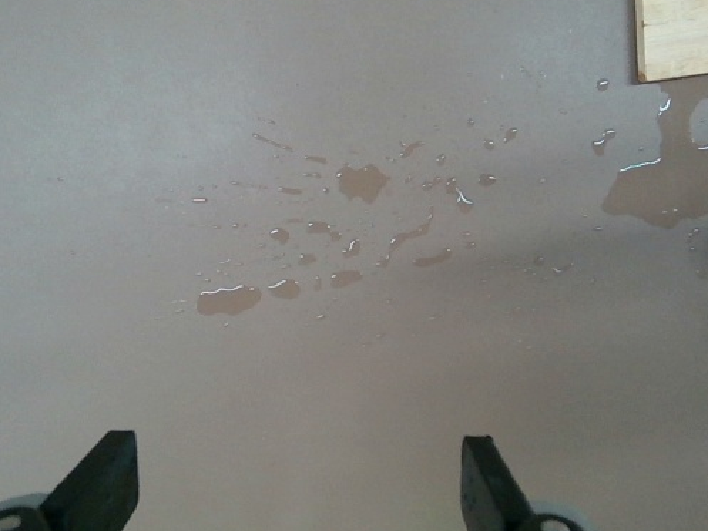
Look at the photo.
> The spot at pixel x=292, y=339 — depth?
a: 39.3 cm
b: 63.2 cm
b
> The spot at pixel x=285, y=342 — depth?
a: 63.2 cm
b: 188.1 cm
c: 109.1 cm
a
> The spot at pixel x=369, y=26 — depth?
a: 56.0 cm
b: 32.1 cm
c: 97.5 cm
a
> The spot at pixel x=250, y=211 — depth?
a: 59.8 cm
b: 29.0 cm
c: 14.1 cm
a
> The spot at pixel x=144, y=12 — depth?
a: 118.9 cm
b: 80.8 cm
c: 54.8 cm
c
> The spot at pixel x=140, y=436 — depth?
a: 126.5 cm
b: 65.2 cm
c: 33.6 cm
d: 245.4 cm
b
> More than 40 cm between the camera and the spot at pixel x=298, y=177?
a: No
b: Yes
b
